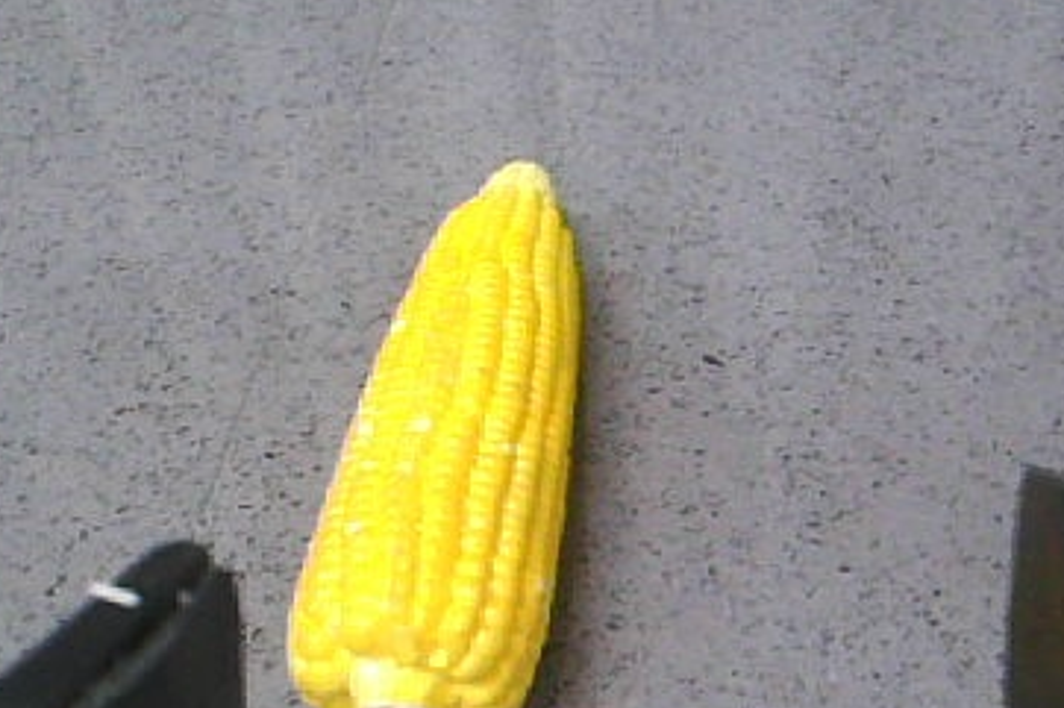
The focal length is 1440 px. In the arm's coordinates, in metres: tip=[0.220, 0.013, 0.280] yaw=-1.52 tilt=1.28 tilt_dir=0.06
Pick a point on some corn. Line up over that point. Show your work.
Corn: pixel (427, 580)
Where the gripper would land: below the picture
Offset right in the picture ≈ -0.047 m
Offset up in the picture ≈ 0.107 m
Picture right, in the arm's axes = (cos(yaw), sin(yaw)) = (cos(-1.52), sin(-1.52)) = (0.051, -0.999)
Picture up, in the arm's axes = (-sin(yaw), cos(yaw)) = (0.999, 0.051)
Move = offset right · picture right + offset up · picture up = -0.047 · (0.051, -0.999) + 0.107 · (0.999, 0.051) = (0.104, 0.052) m
Target = tip + move = (0.220, 0.013) + (0.104, 0.052) = (0.324, 0.065) m
Distance to move = √(0.104² + 0.052²) = 0.116 m
Already lined up (within 0.02 m)? 0.116 ≥ 0.02, so no
